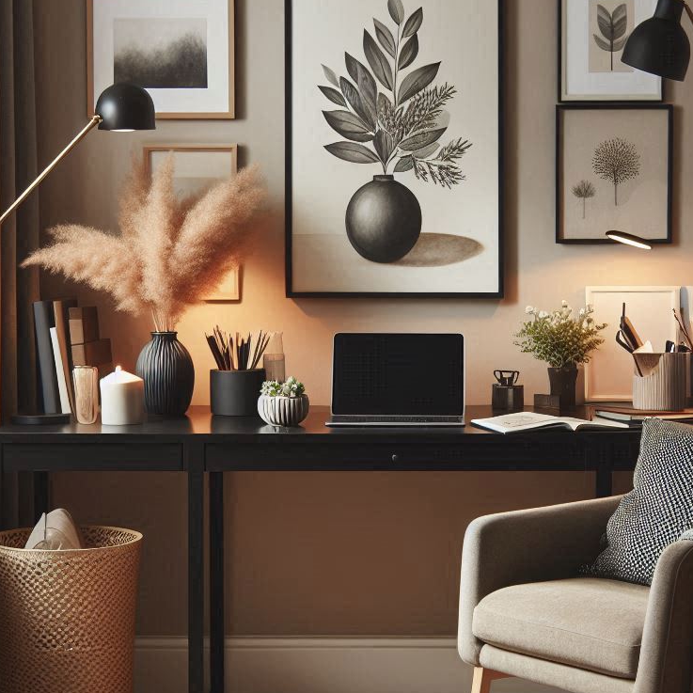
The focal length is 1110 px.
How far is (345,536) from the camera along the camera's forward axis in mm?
3125

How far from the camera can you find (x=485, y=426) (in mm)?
2631

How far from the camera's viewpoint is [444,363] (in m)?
2.82

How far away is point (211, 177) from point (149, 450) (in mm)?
861

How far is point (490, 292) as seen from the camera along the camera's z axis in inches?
121

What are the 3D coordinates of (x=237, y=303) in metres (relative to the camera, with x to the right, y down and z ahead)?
(-0.30, -0.12, 3.12)

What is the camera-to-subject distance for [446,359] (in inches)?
111

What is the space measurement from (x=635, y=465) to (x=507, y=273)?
0.73 m

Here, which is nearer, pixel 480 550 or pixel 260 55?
pixel 480 550

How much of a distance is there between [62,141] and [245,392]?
91cm

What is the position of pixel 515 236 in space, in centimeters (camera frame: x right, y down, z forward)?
(47, -31, 308)

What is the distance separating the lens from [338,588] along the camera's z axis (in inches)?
123

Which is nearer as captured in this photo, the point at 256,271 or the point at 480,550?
the point at 480,550

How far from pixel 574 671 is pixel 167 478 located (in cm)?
137

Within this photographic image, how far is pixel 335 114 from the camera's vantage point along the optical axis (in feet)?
10.1

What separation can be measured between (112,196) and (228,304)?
438mm

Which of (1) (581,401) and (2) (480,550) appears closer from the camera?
(2) (480,550)

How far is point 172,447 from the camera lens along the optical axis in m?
2.61

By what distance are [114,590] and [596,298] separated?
4.90 ft

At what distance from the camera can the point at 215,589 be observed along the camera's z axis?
306 centimetres

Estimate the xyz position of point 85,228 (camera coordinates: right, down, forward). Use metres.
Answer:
(-0.67, -0.30, 2.88)
